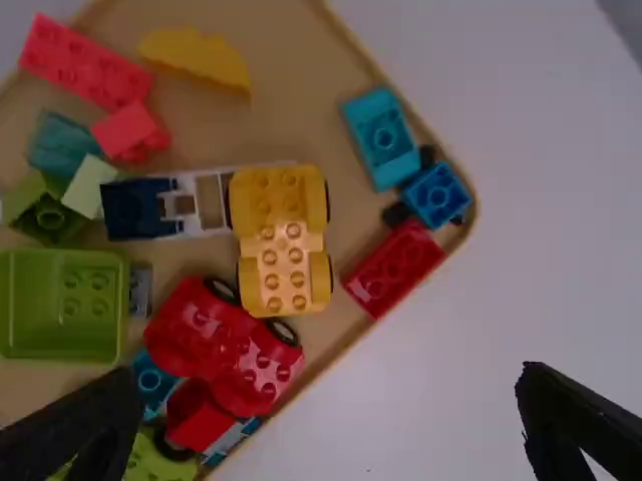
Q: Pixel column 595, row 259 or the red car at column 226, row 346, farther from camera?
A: Pixel column 595, row 259
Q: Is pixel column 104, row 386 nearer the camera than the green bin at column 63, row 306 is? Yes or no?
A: Yes
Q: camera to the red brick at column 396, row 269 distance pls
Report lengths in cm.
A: 25.9 cm
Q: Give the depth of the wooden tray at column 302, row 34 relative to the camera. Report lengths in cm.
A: 25.2 cm
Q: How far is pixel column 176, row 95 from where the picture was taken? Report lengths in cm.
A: 24.7 cm
